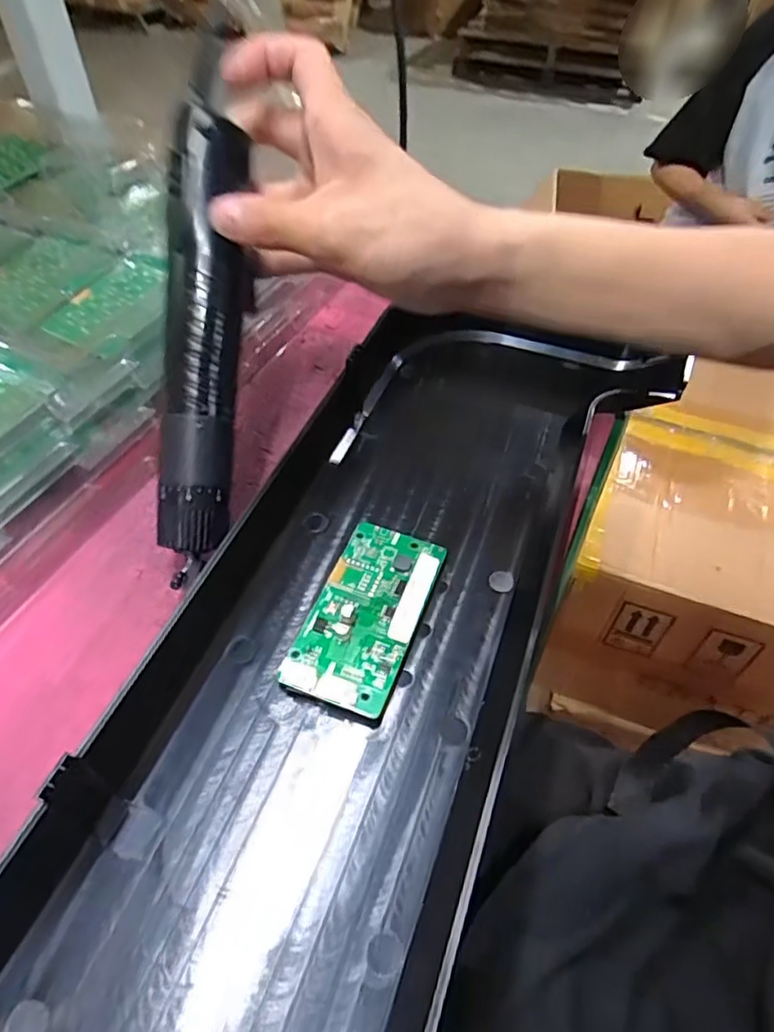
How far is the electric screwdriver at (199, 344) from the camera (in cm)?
29.0
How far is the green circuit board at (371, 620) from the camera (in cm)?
28.7
